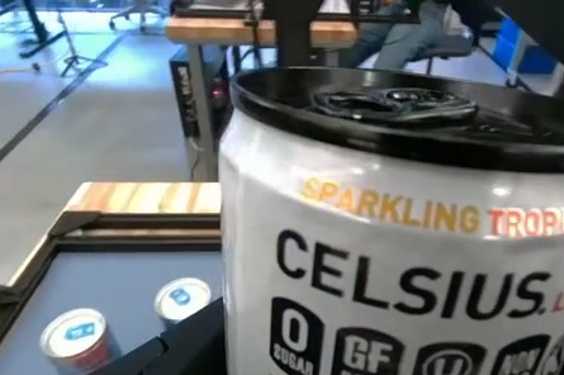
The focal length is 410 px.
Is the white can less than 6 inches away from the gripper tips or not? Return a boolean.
true

